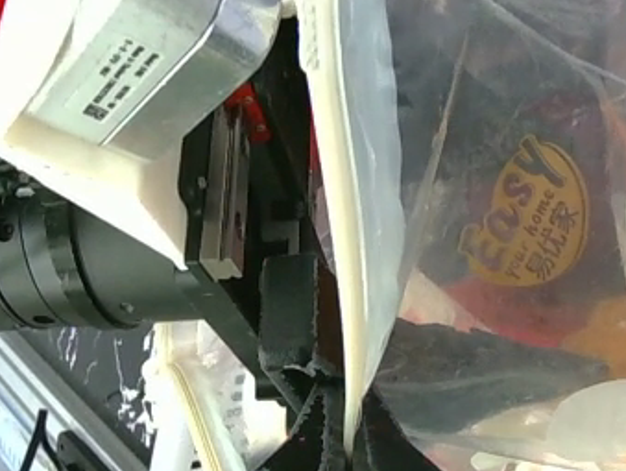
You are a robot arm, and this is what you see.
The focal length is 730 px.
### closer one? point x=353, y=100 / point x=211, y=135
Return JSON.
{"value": "point x=353, y=100"}

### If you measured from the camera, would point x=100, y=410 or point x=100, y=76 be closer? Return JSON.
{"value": "point x=100, y=76"}

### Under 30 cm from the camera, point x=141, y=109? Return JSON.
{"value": true}

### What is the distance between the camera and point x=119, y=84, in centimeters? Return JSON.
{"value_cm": 11.4}

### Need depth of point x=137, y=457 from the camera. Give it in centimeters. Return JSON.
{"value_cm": 59.2}

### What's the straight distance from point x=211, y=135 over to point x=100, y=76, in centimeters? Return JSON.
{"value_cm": 4.5}

